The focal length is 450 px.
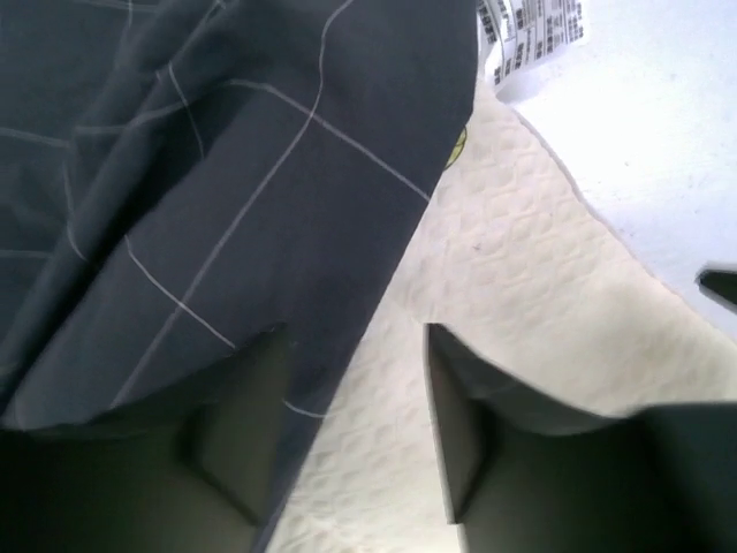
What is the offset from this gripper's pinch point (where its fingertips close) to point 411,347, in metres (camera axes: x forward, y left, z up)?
(0.065, -0.025, -0.014)

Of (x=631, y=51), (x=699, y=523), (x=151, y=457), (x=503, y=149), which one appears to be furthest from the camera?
(x=631, y=51)

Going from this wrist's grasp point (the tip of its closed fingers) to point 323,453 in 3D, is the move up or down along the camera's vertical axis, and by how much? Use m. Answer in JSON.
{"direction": "down", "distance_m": 0.067}

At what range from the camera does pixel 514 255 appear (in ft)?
0.690

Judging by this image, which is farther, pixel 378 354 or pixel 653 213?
pixel 653 213

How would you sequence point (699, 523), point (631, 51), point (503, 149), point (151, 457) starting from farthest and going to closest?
1. point (631, 51)
2. point (503, 149)
3. point (151, 457)
4. point (699, 523)

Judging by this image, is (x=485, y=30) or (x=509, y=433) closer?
(x=509, y=433)

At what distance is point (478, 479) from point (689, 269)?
293 millimetres

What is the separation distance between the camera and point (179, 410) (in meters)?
0.078

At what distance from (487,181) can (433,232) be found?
0.110 ft

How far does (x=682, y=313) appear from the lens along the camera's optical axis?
22.2 cm

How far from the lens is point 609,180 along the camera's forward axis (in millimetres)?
296

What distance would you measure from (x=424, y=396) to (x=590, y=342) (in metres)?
0.086

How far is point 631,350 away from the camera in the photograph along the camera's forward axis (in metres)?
0.222

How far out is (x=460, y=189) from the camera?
0.660 ft

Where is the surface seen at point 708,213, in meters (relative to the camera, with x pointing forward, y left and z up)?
(0.296, -0.224, 0.046)

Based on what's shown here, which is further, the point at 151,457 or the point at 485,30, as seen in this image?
the point at 485,30

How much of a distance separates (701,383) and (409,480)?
0.156 meters

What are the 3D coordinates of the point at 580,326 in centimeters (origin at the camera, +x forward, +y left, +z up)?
(22.0, -10.2, -2.1)

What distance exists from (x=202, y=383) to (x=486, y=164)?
0.157 m

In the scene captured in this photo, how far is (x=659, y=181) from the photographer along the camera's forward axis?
296mm

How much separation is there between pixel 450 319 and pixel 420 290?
2.0cm

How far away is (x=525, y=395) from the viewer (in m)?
0.085

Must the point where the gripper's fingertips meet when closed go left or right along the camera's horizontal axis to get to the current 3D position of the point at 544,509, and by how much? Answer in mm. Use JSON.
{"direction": "right", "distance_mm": 29}

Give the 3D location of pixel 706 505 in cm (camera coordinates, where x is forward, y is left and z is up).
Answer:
(3.2, -2.4, -1.6)

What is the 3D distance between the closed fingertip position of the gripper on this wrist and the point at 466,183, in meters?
0.093

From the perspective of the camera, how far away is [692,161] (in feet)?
0.964
